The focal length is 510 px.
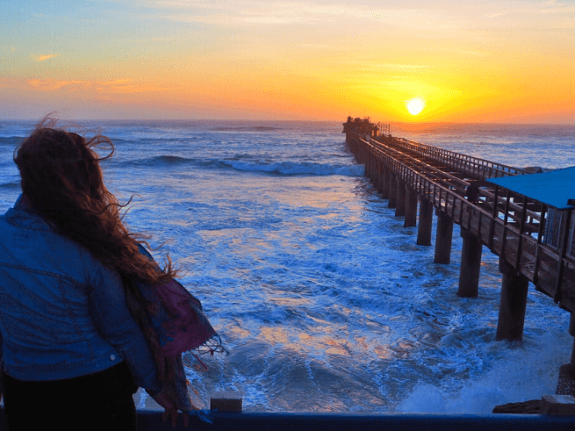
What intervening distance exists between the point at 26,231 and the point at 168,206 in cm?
2628

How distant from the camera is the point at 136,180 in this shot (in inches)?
1642

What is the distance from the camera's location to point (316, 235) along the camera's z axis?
66.5 feet

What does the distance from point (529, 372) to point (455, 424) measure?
7454 millimetres

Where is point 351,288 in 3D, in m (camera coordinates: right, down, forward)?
(1.71, 1.95, 13.63)

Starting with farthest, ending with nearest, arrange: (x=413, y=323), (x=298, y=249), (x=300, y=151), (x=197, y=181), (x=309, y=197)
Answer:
(x=300, y=151) → (x=197, y=181) → (x=309, y=197) → (x=298, y=249) → (x=413, y=323)

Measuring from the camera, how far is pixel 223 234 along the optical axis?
20.1 meters

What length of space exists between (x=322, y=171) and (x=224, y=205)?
24817 mm

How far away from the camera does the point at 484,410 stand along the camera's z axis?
7700 millimetres

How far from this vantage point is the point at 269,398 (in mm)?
7996

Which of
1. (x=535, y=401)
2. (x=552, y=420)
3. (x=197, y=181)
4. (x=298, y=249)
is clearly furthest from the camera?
(x=197, y=181)

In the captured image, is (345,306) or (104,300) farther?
(345,306)

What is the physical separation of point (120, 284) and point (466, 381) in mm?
8128

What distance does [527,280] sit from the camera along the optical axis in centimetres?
950

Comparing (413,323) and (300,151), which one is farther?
(300,151)

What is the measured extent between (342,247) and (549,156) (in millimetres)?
68777

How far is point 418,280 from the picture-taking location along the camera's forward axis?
47.4ft

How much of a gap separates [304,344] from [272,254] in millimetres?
7245

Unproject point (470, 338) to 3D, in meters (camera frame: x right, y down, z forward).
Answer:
(3.72, 2.51, 10.46)

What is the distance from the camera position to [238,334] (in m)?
10.5

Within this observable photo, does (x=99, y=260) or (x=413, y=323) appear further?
(x=413, y=323)

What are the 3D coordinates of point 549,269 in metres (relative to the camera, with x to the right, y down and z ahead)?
(4.11, 0.85, 8.05)

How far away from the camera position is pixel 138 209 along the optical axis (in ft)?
86.6
